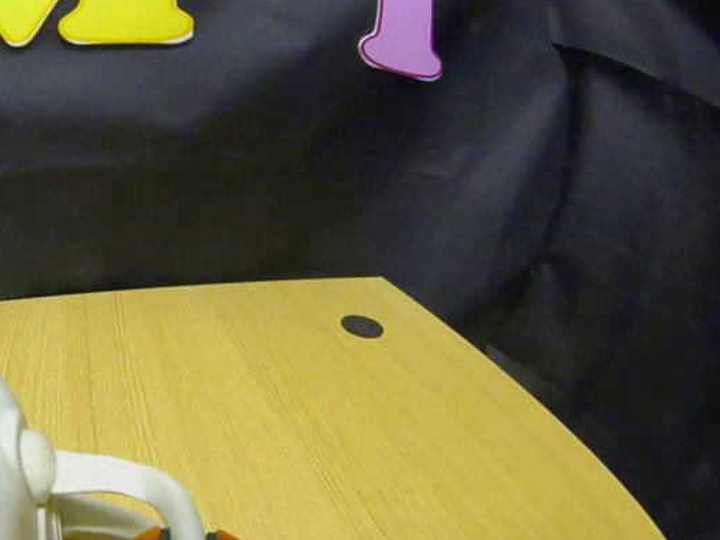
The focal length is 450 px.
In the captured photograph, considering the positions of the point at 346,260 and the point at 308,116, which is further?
the point at 346,260

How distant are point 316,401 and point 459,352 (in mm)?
227

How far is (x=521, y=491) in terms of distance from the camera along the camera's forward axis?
12.30 inches

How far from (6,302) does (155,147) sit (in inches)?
10.40

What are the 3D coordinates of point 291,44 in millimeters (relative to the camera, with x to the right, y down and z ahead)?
(-49, -305, 453)

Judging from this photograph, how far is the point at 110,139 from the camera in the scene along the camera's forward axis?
0.379 metres

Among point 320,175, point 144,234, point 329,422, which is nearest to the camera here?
point 329,422

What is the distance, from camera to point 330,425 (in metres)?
0.331

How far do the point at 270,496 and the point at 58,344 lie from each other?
26.2 cm

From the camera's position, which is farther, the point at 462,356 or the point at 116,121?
the point at 462,356

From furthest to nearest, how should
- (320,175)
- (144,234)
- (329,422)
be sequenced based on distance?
(320,175)
(144,234)
(329,422)

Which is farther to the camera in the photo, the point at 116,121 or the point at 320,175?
the point at 320,175

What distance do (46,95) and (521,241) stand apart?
29.96 inches

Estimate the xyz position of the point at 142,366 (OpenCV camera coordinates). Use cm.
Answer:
(-18.9, 9.4, 33.7)

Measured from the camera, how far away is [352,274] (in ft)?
2.127

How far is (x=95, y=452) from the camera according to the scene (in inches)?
8.97

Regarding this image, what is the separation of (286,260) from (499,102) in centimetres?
48.6

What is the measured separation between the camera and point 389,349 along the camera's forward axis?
47.9 centimetres

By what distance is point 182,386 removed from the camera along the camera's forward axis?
326 mm

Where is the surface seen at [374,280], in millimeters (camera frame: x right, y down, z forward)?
(22, 18, 664)

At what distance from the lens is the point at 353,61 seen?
0.506 meters

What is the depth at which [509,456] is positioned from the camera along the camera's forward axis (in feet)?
1.156

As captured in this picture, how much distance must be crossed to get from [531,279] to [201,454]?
2.321ft
